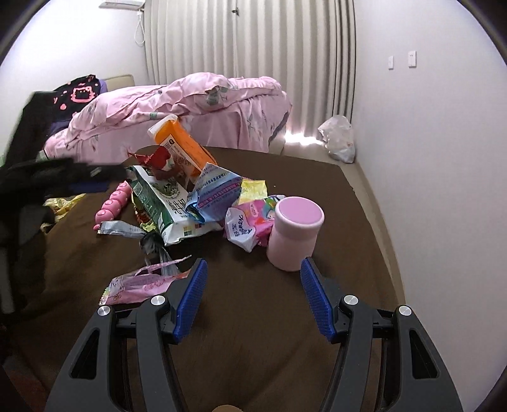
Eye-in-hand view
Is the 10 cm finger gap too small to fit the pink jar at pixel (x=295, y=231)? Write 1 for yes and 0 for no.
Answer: 0
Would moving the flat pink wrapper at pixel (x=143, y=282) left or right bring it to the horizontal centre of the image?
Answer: right
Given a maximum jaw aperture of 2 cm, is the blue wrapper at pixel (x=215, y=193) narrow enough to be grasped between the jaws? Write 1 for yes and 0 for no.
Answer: 0
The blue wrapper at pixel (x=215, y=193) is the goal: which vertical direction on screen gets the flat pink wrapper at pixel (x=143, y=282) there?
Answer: up
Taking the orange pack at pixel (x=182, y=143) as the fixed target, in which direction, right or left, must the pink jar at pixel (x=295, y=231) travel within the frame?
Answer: left
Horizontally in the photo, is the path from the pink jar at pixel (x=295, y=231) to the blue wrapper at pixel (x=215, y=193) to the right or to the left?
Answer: left
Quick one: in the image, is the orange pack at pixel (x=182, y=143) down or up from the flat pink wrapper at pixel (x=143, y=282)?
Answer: up
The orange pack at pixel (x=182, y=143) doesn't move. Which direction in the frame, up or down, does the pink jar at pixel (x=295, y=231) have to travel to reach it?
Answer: up
